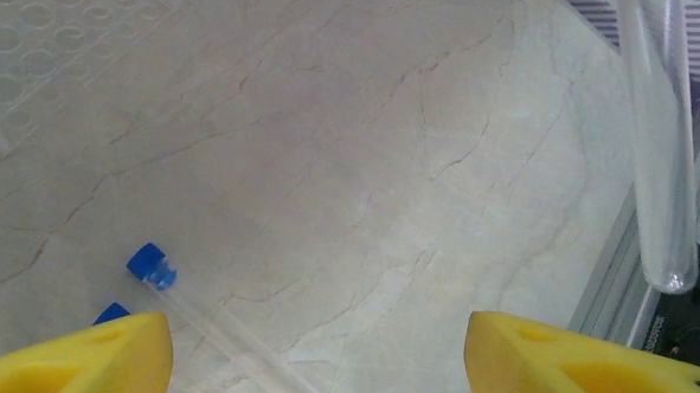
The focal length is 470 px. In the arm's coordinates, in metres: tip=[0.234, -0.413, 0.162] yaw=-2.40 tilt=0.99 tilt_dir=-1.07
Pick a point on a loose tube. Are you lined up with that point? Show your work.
Loose tube: pixel (238, 346)
Where the gripper would land if lowered vertically: (211, 378)
Error right in the picture ≈ 0.011 m
Error up in the picture ≈ 0.014 m
Picture right, in the arm's axes = (cos(yaw), sin(yaw)) = (cos(-2.40), sin(-2.40)) = (-0.737, -0.675)
Picture up, in the arm's axes = (-sin(yaw), cos(yaw)) = (0.675, -0.737)
Move = error right * picture right + error up * picture up = 0.011 * (-0.737, -0.675) + 0.014 * (0.675, -0.737) = (0.001, -0.018) m
Goal = tip + move = (0.234, -0.413) + (0.001, -0.018) = (0.235, -0.431) m
Length of the move = sqrt(0.001^2 + (-0.018)^2) = 0.018 m
Lined up (within 0.02 m)? 0.018 < 0.02, so yes
